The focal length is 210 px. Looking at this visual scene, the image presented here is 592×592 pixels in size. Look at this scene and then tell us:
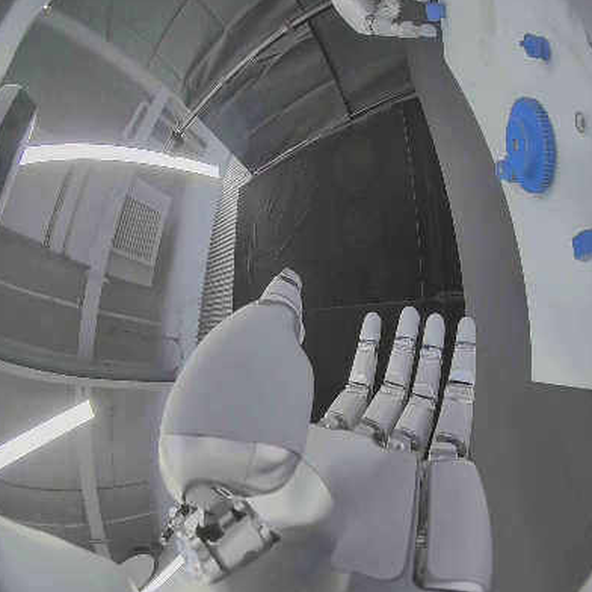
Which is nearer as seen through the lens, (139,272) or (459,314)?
(459,314)

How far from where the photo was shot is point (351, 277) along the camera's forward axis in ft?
2.648

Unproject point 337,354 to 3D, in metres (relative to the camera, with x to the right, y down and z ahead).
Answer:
(0.166, 0.186, 0.800)

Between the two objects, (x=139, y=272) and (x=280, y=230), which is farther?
(x=139, y=272)

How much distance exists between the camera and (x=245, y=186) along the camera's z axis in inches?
58.65

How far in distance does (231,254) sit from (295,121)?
3.094ft

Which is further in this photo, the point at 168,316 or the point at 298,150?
the point at 168,316

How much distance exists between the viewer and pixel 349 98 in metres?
0.900

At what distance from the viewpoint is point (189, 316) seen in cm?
201.6

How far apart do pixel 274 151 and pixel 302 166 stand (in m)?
0.356

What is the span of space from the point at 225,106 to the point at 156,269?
1.648m

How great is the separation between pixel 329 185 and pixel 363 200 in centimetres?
21.0

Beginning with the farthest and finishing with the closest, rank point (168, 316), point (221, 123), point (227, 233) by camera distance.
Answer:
point (168, 316), point (227, 233), point (221, 123)

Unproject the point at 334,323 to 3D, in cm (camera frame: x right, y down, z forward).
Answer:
(15.8, 9.1, 83.0)

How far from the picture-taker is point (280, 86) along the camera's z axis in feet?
2.886

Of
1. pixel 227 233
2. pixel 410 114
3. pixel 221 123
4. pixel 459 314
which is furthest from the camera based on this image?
pixel 227 233

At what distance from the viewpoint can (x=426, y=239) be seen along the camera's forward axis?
2.008 feet

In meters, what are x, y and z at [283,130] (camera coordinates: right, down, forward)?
(-0.089, -0.830, 1.141)

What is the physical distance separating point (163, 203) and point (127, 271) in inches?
28.36

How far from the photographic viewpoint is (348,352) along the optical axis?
768mm

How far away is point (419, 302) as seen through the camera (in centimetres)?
61.3

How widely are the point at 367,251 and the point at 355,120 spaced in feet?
1.949

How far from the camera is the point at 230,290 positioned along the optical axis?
158.5 centimetres
